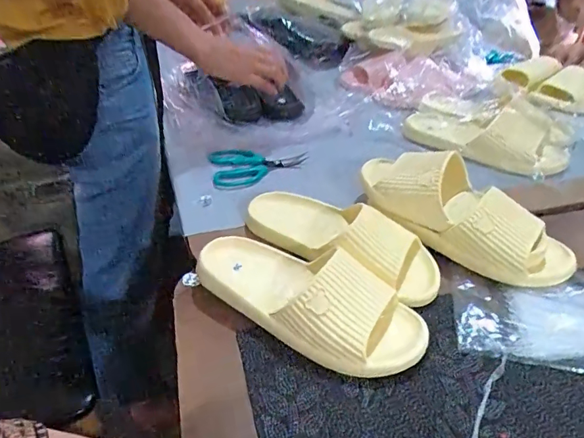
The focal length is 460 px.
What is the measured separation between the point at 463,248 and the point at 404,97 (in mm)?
388

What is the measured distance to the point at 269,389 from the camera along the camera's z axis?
1.367 ft

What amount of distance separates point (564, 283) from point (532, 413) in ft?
0.57

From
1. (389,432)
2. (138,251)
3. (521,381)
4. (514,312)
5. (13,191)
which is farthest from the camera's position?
(13,191)

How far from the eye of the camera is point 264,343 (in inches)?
17.82

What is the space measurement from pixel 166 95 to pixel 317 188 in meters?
0.36

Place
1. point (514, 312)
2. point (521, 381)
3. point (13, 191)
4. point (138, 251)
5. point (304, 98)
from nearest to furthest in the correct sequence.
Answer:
1. point (521, 381)
2. point (514, 312)
3. point (304, 98)
4. point (138, 251)
5. point (13, 191)

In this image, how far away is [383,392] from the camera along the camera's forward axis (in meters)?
0.42

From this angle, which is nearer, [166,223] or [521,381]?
[521,381]

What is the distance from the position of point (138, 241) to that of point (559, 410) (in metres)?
0.72

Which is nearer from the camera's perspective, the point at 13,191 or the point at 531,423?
the point at 531,423

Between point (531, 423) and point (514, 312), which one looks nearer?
point (531, 423)

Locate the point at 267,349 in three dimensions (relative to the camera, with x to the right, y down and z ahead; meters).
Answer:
(-0.023, 0.127, 0.447)

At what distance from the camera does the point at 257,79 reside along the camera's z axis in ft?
2.44

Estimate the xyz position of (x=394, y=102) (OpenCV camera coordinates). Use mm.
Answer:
(184, -209, 827)

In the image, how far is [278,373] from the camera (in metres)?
0.43

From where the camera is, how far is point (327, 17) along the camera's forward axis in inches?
49.61

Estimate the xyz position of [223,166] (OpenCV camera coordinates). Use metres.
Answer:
(-0.108, -0.084, 0.723)

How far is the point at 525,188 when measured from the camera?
2.298ft

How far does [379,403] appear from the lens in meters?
0.41

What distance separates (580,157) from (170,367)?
845 mm

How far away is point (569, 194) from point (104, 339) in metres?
0.87

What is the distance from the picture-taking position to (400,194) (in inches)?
22.41
